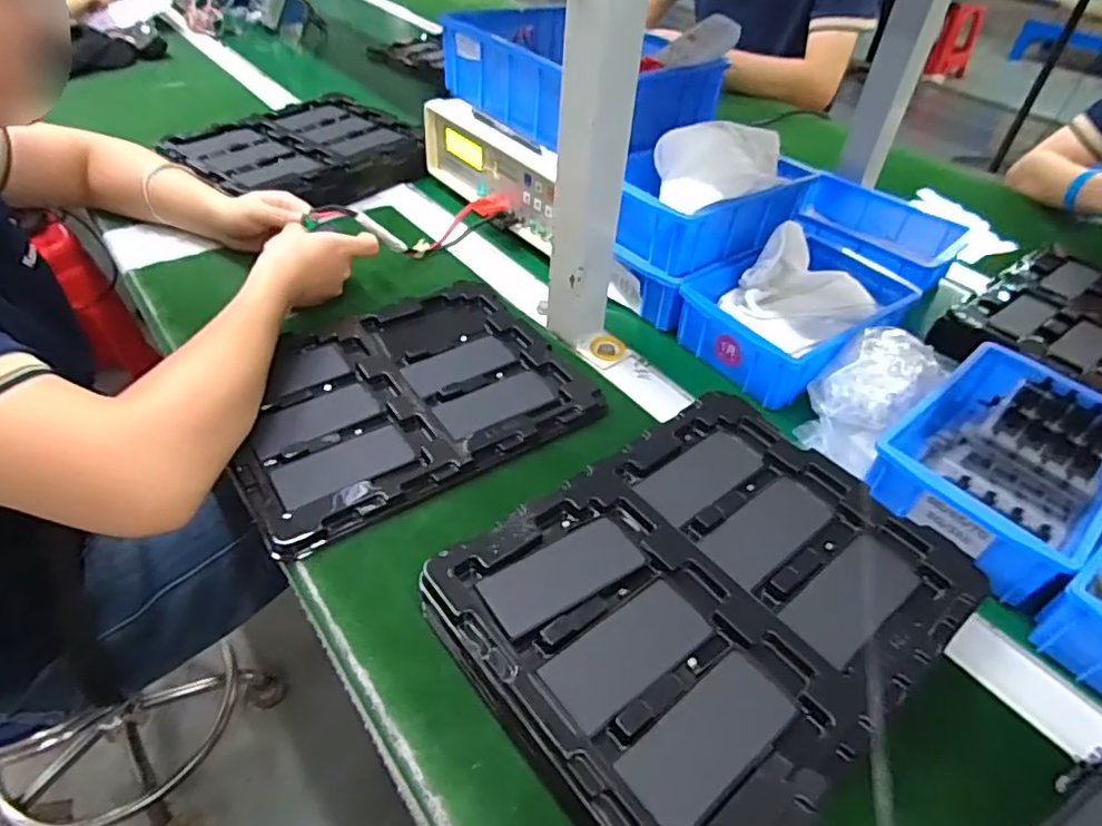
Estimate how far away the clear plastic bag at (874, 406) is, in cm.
53.3
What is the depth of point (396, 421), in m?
0.528
